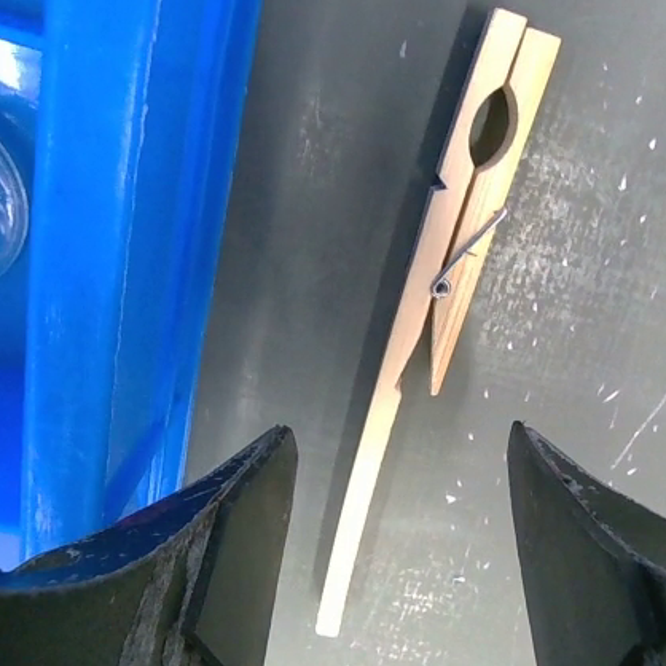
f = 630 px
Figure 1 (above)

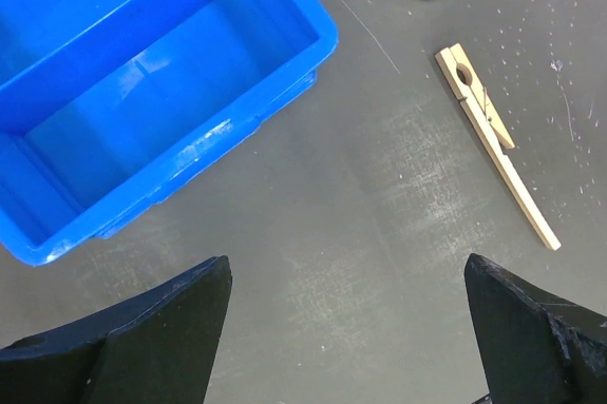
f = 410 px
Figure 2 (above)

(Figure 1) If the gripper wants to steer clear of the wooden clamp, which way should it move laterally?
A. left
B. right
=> A
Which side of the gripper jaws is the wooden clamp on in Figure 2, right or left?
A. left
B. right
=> B
